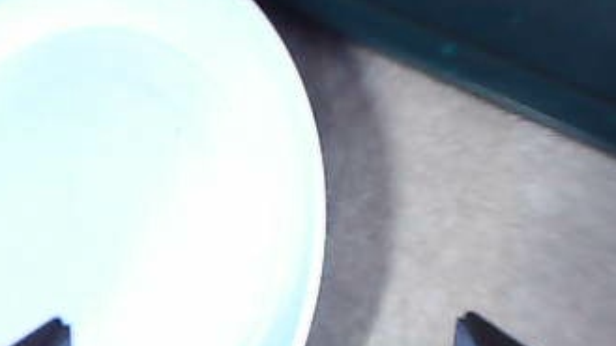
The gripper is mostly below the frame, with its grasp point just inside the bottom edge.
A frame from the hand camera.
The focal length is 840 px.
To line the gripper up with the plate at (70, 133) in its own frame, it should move 6.7 cm left and 3.2 cm down.
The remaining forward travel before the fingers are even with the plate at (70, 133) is 17.0 cm.
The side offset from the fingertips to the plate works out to 6.7 cm left.
